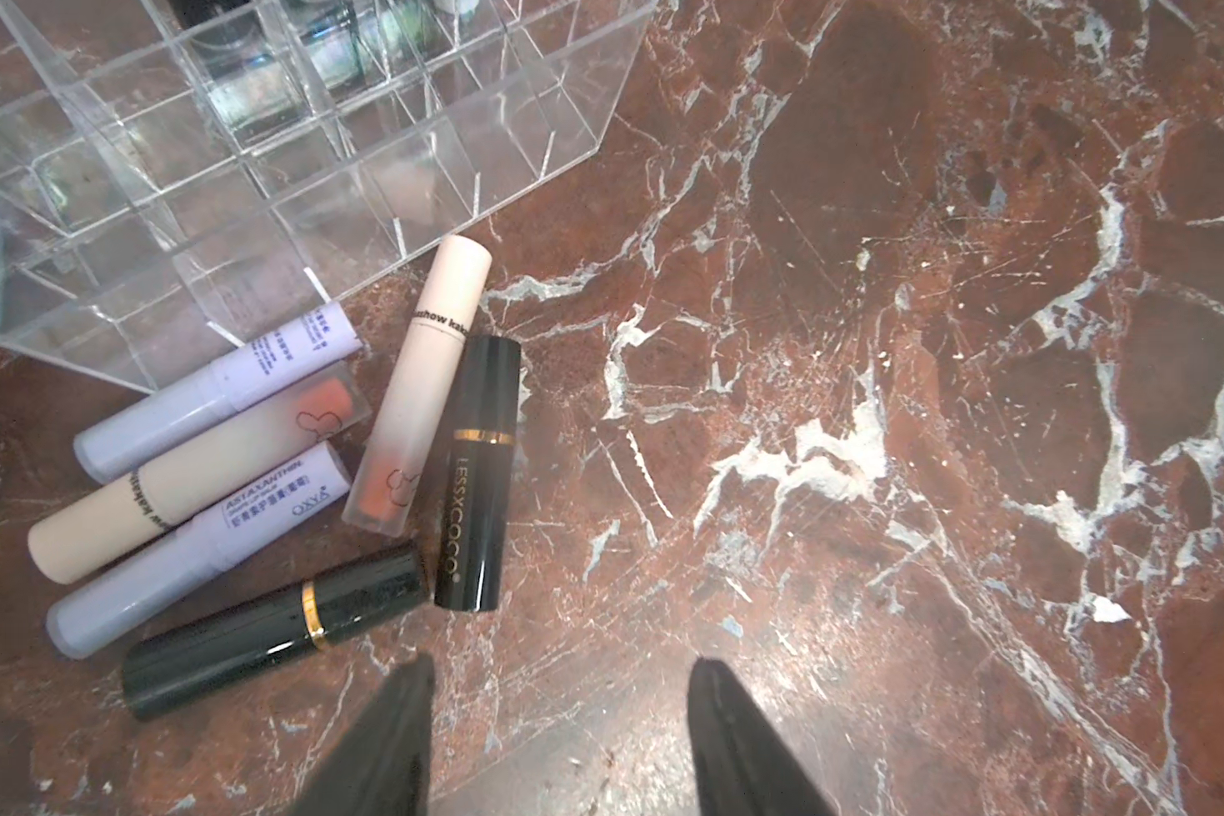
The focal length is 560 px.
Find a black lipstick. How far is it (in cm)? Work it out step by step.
Pixel: (492, 360)
Endpoints: (448, 471), (510, 476)
Apparent span = sqrt((510 - 448)^2 + (476 - 471)^2) = 62 px
Physical span ≈ 1.9 cm
Depth = focal length * physical span / apparent span = 560 * 1.9 / 62 = 17.2 cm
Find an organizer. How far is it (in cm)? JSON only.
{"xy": [169, 203], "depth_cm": 18.7}
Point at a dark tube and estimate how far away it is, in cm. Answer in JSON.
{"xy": [314, 613], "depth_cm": 15.6}
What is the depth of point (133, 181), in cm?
18.6
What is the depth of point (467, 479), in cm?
17.1
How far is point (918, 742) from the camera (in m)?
0.198
